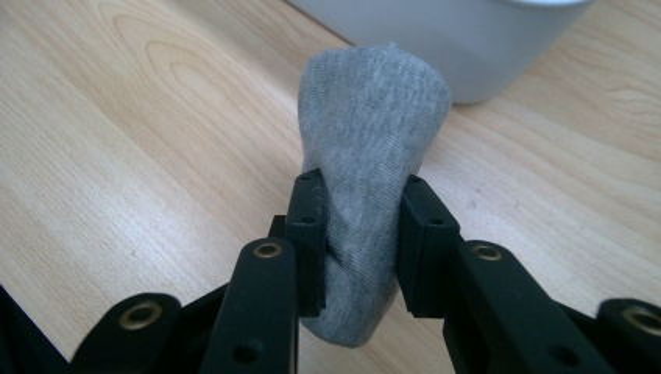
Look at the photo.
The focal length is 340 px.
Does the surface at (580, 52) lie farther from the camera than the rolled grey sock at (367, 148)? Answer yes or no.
Yes
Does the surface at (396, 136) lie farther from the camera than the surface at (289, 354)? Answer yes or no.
Yes
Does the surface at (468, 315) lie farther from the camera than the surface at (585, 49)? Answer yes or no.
No
